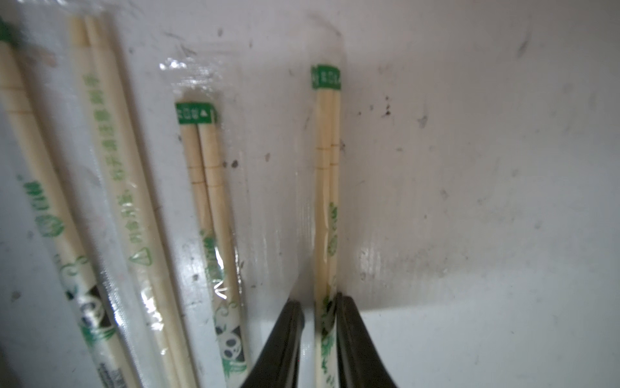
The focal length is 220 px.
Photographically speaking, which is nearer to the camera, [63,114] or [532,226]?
[63,114]

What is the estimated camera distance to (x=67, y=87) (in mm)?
66

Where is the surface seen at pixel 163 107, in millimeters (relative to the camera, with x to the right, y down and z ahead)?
(-49, -25, 71)

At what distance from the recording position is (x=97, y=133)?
0.225 ft

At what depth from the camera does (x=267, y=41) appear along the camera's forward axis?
0.069 meters

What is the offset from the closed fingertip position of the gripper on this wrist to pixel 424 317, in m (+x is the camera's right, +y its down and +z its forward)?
(0.052, 0.006, 0.008)

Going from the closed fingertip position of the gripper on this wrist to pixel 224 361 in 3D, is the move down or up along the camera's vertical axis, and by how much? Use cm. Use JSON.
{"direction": "down", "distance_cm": 1.9}

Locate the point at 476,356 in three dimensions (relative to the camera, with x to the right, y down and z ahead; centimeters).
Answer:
(8.4, 8.0, 11.3)

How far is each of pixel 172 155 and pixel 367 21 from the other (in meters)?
0.078

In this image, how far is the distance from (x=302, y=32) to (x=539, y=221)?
0.402 feet

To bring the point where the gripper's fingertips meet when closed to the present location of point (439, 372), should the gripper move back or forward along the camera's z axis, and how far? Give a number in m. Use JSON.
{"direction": "forward", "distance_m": 0.018}

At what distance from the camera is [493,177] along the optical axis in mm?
89

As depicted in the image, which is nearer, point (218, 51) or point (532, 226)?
point (218, 51)

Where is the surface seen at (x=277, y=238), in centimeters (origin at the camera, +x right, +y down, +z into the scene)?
(-1.5, 1.8, 8.7)

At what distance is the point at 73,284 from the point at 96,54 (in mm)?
75

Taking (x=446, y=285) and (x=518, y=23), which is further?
(x=446, y=285)

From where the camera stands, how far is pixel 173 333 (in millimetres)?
91

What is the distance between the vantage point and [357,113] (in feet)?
0.255

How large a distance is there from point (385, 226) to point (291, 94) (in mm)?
60

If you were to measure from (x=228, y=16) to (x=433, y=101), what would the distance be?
74 millimetres

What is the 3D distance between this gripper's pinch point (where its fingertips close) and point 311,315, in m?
0.002

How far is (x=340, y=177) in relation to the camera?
8.3 centimetres

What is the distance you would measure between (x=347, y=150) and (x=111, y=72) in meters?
0.078

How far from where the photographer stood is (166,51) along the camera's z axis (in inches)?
2.64

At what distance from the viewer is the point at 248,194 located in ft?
0.265
